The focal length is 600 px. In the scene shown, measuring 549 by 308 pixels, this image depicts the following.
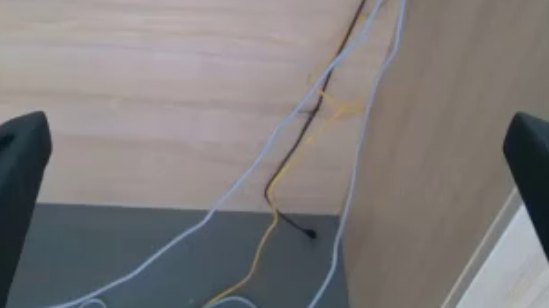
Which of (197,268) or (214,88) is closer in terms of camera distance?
(214,88)

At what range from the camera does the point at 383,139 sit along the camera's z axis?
41.81 inches

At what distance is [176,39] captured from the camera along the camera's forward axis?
103.4 centimetres

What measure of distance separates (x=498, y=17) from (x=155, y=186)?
2.735 feet

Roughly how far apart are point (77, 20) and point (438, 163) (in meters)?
0.619

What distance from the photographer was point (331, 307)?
4.012 feet

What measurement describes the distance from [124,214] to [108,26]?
0.468m

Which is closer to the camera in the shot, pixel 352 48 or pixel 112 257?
pixel 352 48

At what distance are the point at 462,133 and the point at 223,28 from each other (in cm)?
44.9

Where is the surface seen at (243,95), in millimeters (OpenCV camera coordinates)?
(-58, -106, 1130)

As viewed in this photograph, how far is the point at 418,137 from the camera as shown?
35.31 inches

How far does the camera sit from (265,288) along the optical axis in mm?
1236

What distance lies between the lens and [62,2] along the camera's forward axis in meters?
0.979

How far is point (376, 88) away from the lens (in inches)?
43.77

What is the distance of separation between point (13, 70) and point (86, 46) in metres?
0.153

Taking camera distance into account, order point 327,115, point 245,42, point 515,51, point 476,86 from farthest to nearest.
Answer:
point 327,115
point 245,42
point 476,86
point 515,51

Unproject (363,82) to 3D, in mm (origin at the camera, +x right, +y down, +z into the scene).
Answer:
(157, -125, 1104)

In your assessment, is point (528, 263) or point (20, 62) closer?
point (528, 263)

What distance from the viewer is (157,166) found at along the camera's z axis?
1265mm

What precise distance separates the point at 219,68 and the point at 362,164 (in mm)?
335

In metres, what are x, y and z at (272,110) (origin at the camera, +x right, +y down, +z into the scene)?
(-0.005, -0.080, 1.154)

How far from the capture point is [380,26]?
3.335 ft

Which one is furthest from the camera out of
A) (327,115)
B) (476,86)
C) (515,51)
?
(327,115)
